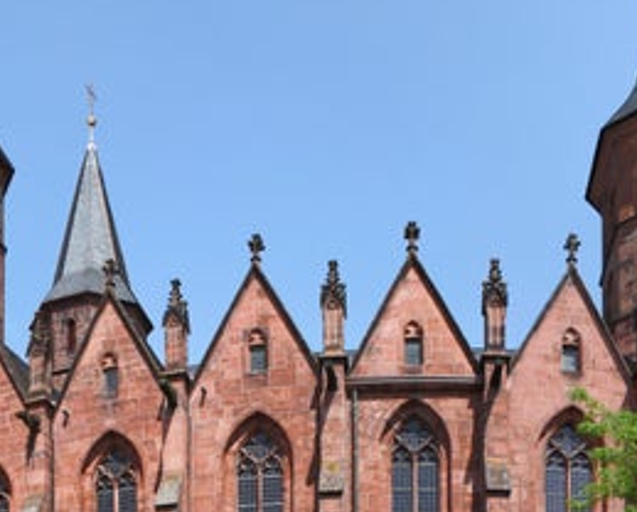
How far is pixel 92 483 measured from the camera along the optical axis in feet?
119

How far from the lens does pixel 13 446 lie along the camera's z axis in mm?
38020

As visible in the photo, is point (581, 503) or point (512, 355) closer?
point (581, 503)

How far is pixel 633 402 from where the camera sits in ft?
110

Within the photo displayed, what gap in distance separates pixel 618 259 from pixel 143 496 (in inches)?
592

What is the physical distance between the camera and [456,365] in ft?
110

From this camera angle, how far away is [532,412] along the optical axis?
33.0 m

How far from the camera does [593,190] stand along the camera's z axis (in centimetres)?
4266

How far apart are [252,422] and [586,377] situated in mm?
8448

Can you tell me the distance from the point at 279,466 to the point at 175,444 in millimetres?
2640

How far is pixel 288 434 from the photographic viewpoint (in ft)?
111

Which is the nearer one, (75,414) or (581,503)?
(581,503)

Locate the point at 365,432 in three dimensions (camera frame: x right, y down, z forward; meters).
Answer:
(1.14, 4.29, 33.25)

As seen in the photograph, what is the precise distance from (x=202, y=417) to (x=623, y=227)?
13432 millimetres

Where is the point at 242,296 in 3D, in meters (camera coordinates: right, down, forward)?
(-1.91, 1.04, 35.12)

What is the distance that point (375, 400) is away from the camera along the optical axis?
3339cm

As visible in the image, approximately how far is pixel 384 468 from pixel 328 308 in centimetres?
413

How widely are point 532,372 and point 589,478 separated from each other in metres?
2.97

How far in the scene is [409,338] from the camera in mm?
33919

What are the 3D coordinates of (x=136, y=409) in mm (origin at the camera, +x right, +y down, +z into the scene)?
(-4666, 3994, 35972)
